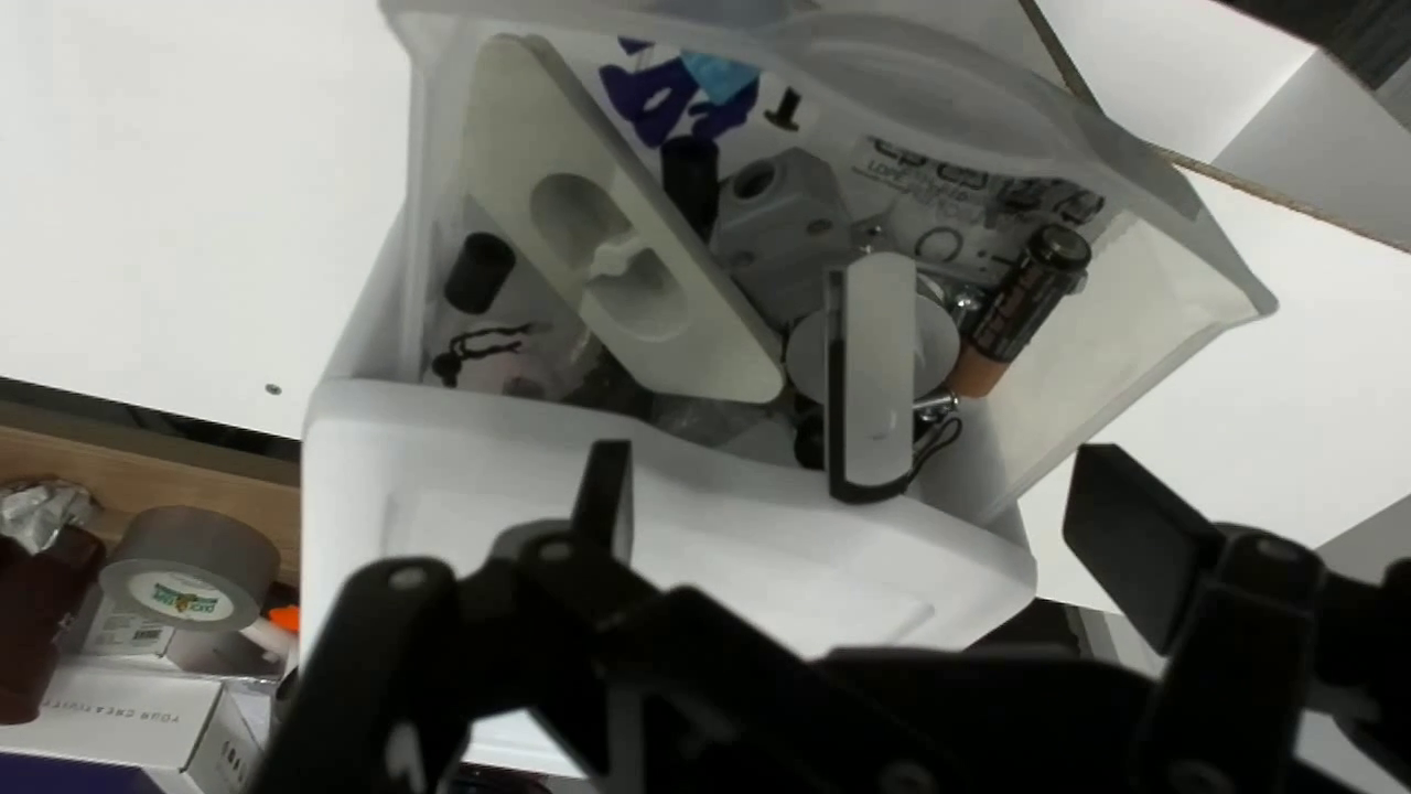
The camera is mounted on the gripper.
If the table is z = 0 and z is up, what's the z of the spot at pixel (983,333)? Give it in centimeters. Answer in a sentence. Measured up from the table, the spot at pixel (983,333) is at 12.3 cm.
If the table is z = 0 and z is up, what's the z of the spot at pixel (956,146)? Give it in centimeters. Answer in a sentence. Relative to the table, the height of the spot at pixel (956,146) is 15.3 cm.
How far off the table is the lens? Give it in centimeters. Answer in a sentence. The lens's height over the table is 26.8 cm.
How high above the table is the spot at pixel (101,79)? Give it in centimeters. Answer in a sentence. Relative to the table, the height of the spot at pixel (101,79) is 0.0 cm.
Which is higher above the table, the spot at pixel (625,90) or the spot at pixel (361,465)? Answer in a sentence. The one that's higher is the spot at pixel (361,465).
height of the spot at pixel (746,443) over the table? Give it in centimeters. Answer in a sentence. Measured up from the table, the spot at pixel (746,443) is at 14.3 cm.
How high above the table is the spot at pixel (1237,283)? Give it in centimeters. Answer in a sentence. Measured up from the table, the spot at pixel (1237,283) is at 15.2 cm.
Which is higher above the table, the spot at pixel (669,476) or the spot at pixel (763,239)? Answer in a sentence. The one that's higher is the spot at pixel (669,476).
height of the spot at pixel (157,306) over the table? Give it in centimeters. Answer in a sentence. Relative to the table, the height of the spot at pixel (157,306) is 0.0 cm.
